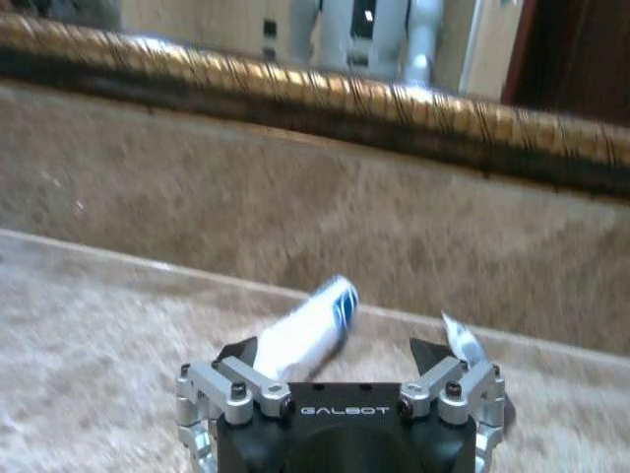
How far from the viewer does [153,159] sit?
337 mm

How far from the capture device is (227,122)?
324 millimetres

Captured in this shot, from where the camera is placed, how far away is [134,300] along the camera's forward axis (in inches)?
12.01

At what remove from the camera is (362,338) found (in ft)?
1.026

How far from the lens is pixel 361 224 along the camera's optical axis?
0.338 meters

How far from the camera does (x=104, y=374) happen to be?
230 mm

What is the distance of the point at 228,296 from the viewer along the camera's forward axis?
0.335 meters

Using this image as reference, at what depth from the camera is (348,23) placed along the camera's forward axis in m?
1.046

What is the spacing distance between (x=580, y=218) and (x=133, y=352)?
16.63 inches

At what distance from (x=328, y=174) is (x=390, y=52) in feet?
2.962

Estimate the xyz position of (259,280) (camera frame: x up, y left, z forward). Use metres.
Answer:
(-0.031, 0.067, 0.360)

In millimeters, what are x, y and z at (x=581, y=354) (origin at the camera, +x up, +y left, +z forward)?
(-92, -287, 354)

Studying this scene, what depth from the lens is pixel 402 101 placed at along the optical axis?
0.972ft

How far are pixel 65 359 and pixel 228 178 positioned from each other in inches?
6.99

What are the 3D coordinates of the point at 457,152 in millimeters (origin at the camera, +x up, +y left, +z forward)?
(66, -134, 314)

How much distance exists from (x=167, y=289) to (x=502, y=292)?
1.151 ft

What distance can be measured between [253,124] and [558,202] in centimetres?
31.0

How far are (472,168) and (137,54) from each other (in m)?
0.333
